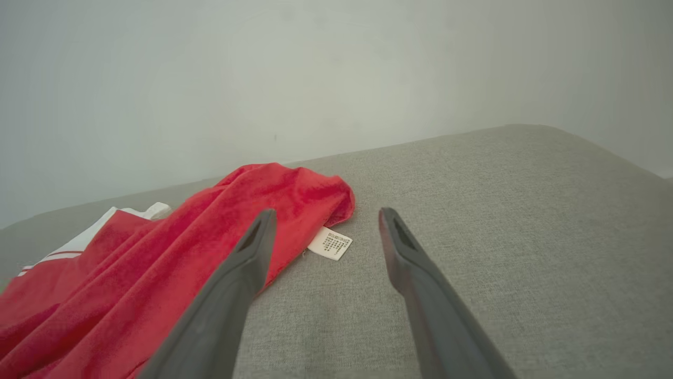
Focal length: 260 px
Can you measure the label at <330, 244> to the spot at <216, 221> (cm)? Just the number.
9.6
Estimate the camera's range to the red hem at <295, 195>. Measure in cm. Just the number.
25.4
Which one is more distant from the lens: the spot at <544, 89> or the label at <330, 244>?
spot at <544, 89>
At what distance from the camera does the spot at <425, 25> appear (cm)? Just the number.
42.6
Taking depth into account, what's the distance between the red hem at <295, 195> and the spot at <554, 339> (cm)? Just the number.
21.9
I need to know if the spot at <208, 216> is closer than 47cm to the camera. Yes or no?
Yes.
camera to the spot at <554, 339> distance pls
Measure in cm. Just the number.
13.8
